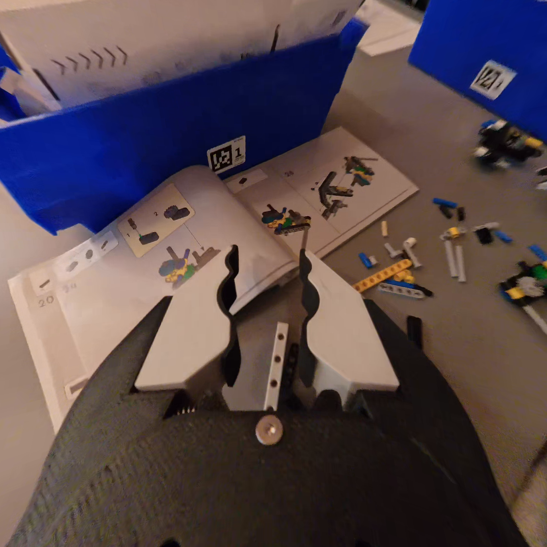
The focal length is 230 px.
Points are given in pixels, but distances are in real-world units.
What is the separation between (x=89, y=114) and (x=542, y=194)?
44.4cm

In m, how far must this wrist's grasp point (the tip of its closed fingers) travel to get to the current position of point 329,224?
0.097

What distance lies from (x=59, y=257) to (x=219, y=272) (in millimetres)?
171

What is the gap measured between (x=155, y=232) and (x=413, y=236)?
0.243 metres

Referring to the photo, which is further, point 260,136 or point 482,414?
point 260,136

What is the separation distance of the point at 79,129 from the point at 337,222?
20.0 centimetres

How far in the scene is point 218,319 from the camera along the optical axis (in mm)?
83

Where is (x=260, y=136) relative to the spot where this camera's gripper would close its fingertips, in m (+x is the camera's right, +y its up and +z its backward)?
(-0.012, 0.118, -0.070)

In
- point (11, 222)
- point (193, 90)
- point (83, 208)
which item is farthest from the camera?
point (11, 222)

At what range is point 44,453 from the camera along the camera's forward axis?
0.140 m

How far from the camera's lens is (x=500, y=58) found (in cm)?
30.1

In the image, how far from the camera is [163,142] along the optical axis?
0.166 metres

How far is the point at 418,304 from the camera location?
7.91 inches

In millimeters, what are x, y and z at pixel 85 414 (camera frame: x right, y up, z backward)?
(-46, -35, -56)

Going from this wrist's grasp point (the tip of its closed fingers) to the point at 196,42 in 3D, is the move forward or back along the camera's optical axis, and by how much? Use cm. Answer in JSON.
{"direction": "back", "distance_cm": 2.0}

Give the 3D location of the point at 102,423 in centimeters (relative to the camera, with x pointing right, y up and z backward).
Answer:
(-4.1, -3.6, -5.5)

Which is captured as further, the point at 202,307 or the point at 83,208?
the point at 83,208

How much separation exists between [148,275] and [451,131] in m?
0.412

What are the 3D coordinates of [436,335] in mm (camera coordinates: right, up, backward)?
(135, -51, -190)

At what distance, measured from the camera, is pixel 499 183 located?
0.903 ft

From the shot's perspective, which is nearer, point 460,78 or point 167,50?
point 167,50

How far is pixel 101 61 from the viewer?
117 mm

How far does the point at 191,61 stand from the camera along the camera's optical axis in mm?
141

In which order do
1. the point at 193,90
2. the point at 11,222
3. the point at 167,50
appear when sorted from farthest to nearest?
the point at 11,222, the point at 193,90, the point at 167,50

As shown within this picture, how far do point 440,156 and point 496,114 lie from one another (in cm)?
15.2

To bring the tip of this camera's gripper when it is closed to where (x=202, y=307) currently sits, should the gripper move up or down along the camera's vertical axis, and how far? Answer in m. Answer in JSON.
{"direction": "down", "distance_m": 0.028}

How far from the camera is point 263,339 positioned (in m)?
0.178
